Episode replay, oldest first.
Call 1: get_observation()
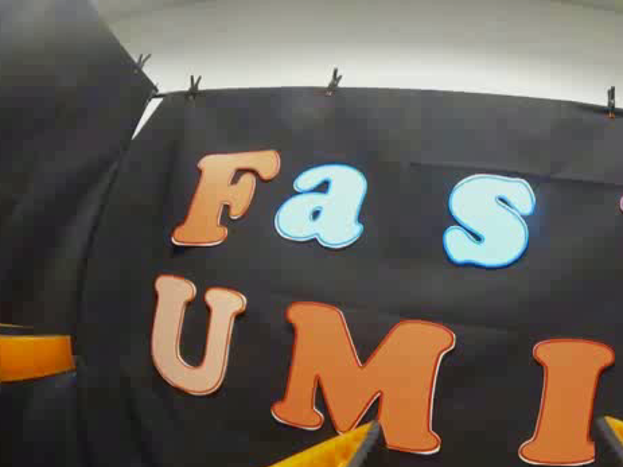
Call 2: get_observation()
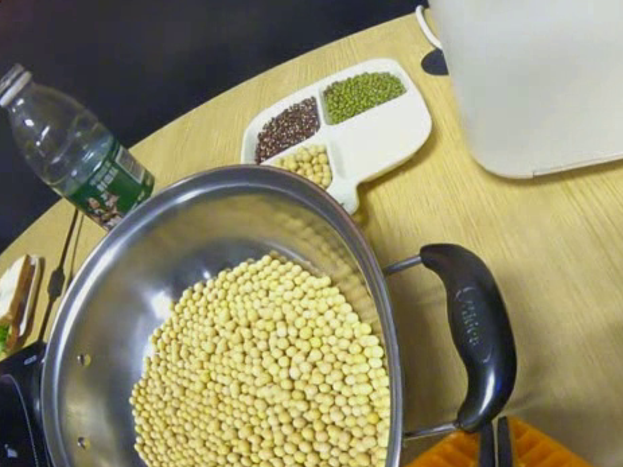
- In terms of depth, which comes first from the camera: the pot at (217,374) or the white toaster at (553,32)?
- the white toaster
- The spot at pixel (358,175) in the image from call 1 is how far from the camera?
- 97.4 centimeters
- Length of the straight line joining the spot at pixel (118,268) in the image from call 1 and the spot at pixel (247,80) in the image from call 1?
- 162.7 centimeters
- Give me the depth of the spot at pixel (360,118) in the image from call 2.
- 31.4 centimeters
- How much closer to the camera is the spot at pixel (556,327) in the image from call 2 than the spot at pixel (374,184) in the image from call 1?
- 78.8 centimeters
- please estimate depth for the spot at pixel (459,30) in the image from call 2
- 15.7 centimeters
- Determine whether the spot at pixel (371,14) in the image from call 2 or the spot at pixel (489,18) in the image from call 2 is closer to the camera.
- the spot at pixel (489,18) in the image from call 2
